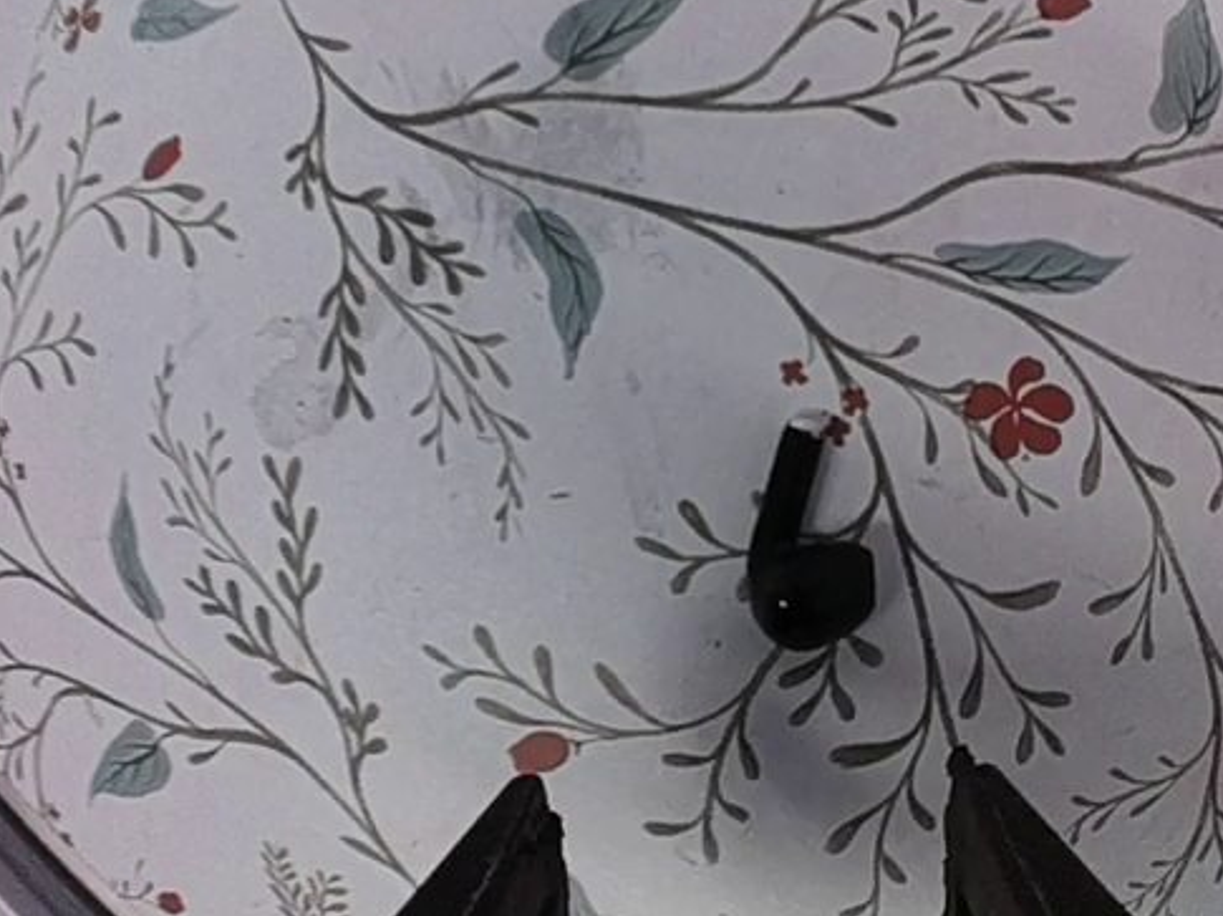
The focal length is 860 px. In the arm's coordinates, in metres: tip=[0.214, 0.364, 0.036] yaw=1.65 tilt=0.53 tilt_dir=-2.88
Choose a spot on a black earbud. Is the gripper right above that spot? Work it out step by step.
Black earbud: at (808, 589)
Where the gripper would land: (772, 732)
Offset right in the image: about 0.006 m
Offset up in the image: about 0.024 m
Image right, in the arm's axes = (cos(yaw), sin(yaw)) = (cos(1.65), sin(1.65)) = (-0.079, 0.997)
Image up, in the arm's axes = (-sin(yaw), cos(yaw)) = (-0.997, -0.079)
Move = offset right * image right + offset up * image up = 0.006 * (-0.079, 0.997) + 0.024 * (-0.997, -0.079) = (-0.024, 0.004) m
Target = tip + move = (0.214, 0.364) + (-0.024, 0.004) = (0.190, 0.368) m
Length of the move = sqrt((-0.024)^2 + 0.004^2) = 0.024 m
Lined up (within 0.02 m)? 0.024 >= 0.02, so no
